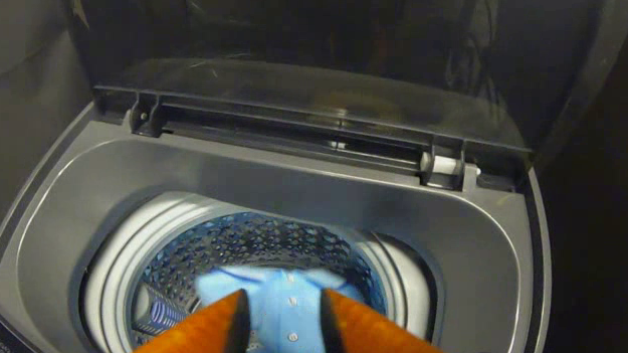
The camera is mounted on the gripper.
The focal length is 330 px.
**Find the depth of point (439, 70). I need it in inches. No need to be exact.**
7 in

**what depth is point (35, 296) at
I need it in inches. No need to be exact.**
6 in

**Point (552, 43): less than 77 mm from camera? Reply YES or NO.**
NO

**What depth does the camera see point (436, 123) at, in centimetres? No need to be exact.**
20 cm

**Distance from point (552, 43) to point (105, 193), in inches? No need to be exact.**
13 in

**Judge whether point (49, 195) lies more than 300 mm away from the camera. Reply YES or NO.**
NO

